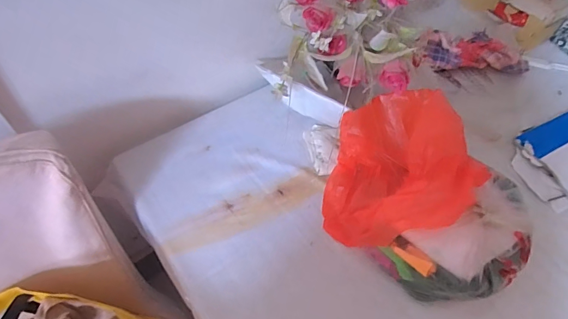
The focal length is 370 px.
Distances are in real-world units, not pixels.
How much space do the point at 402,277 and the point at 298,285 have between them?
16.8 centimetres

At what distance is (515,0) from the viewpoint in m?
0.952

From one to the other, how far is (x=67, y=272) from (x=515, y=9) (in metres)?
1.157

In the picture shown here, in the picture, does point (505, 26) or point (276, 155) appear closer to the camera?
point (276, 155)

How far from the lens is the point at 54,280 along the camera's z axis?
0.615m

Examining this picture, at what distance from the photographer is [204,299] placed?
0.588 m

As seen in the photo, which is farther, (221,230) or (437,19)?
(437,19)

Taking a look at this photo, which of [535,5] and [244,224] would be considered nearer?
[244,224]

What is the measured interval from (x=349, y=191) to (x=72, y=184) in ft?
1.477

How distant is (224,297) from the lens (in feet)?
1.951

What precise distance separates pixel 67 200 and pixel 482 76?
92.7 centimetres

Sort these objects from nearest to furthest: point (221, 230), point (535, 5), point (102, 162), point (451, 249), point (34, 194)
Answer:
1. point (34, 194)
2. point (451, 249)
3. point (221, 230)
4. point (102, 162)
5. point (535, 5)

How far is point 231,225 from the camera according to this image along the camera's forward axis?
2.170ft

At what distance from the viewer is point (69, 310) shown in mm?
599

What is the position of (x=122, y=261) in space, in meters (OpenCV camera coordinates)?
(-0.298, 0.188, 0.693)

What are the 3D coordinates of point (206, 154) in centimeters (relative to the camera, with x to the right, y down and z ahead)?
(-15.3, -1.0, 74.1)

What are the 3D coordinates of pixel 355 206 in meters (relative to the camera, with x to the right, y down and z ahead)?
(0.130, 0.084, 0.676)

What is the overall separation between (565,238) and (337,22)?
0.589m

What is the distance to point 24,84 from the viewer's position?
1.843 ft

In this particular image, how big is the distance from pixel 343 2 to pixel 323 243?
0.407 m

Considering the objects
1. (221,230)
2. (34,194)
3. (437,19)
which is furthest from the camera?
(437,19)

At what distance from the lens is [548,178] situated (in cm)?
76.6

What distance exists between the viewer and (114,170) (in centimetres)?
72.3
